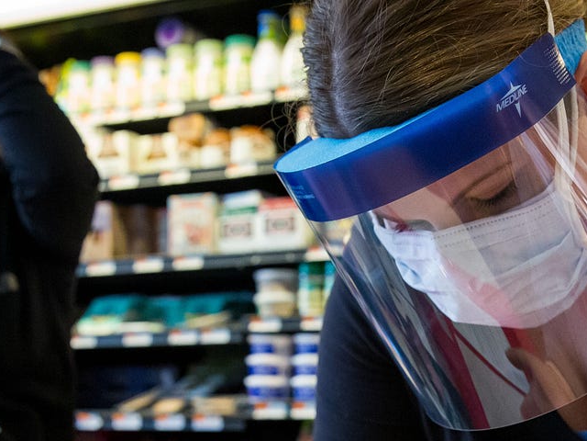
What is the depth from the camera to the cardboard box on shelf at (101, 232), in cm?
372.7
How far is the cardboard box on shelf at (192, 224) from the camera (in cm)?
359.8
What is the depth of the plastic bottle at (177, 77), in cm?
363.5
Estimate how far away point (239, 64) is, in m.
3.55
